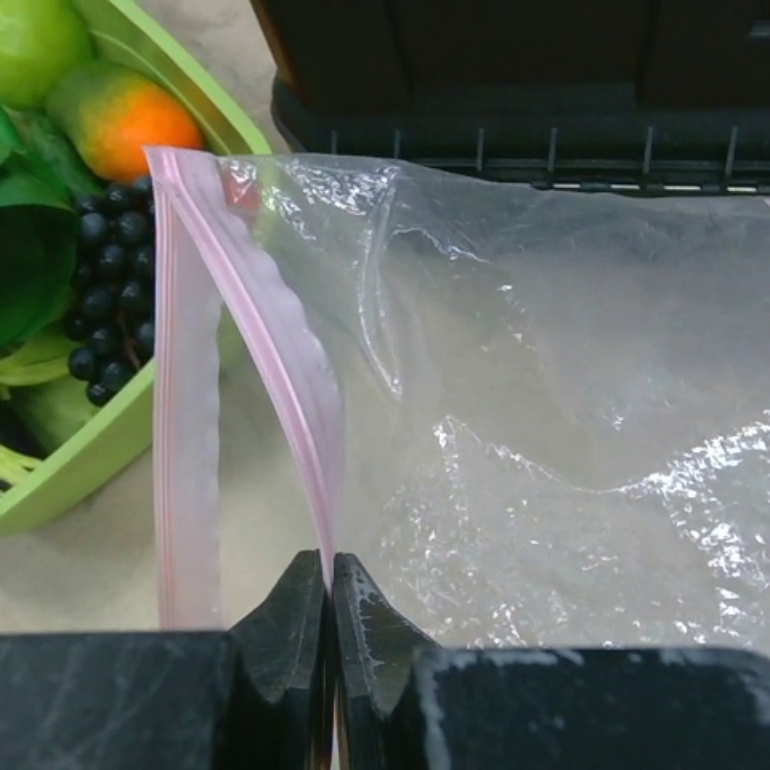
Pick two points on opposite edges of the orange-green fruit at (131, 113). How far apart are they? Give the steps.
True size ~ 6.0 cm
Endpoints: (81, 154), (163, 89)
Apparent size = sqrt((163 - 81)**2 + (154 - 89)**2) = 105 px
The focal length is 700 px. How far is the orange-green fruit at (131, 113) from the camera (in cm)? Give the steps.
Depth = focal length * true size / apparent size = 700 * 6.0 / 105 = 40.0 cm
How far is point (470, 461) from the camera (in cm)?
31.2
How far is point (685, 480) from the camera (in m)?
0.296
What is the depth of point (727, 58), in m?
0.200
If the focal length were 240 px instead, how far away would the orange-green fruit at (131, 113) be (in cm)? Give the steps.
Depth = focal length * true size / apparent size = 240 * 6.0 / 105 = 13.7 cm
